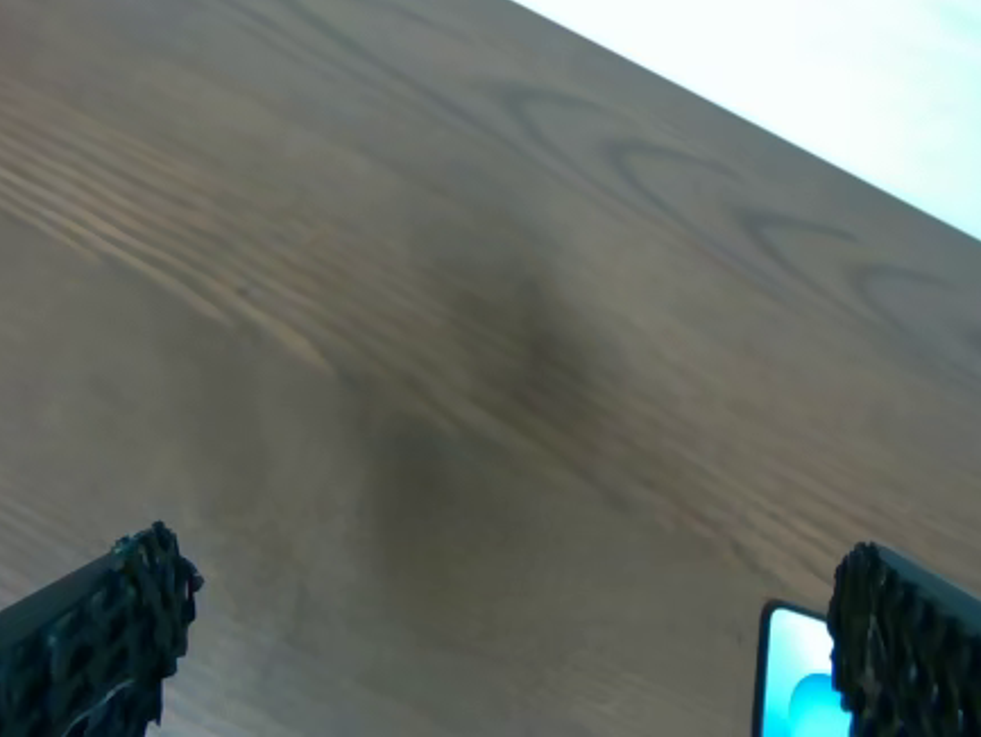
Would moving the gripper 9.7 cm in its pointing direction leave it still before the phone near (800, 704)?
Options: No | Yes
Yes
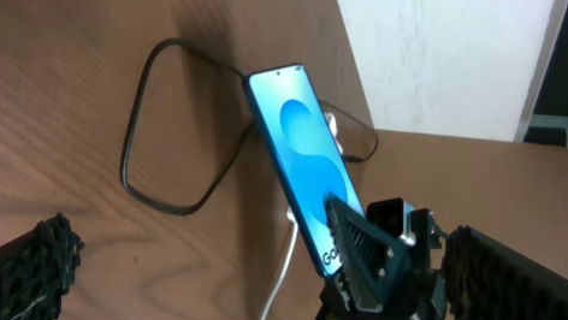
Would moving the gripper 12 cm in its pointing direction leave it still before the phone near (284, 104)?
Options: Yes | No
Yes
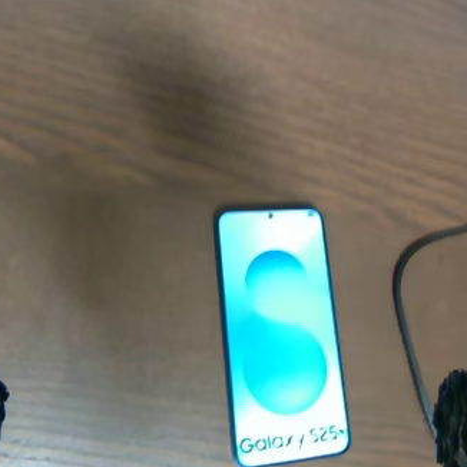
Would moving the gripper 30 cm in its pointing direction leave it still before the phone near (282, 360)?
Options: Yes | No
No
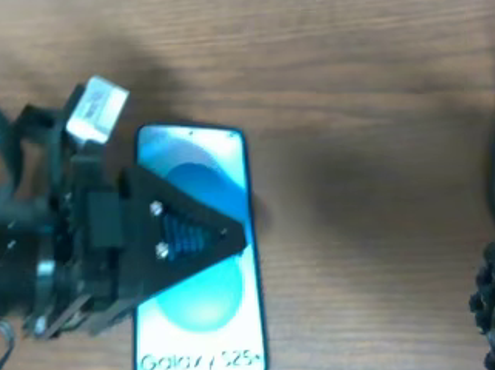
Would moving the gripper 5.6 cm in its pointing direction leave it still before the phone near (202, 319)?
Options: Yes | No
Yes
